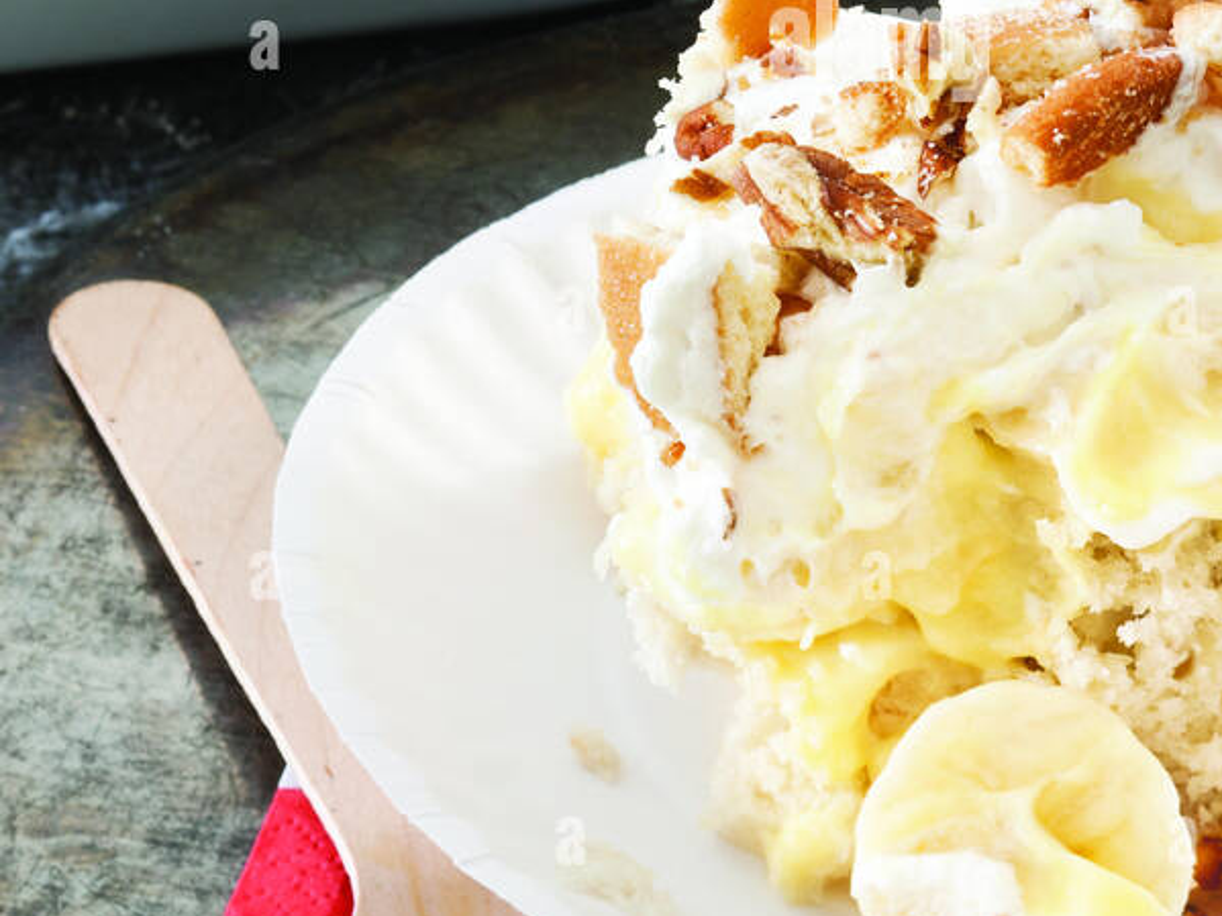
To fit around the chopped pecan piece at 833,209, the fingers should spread 10 mm.
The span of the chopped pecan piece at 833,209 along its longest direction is 19 mm.
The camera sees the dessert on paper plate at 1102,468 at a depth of 449 mm.
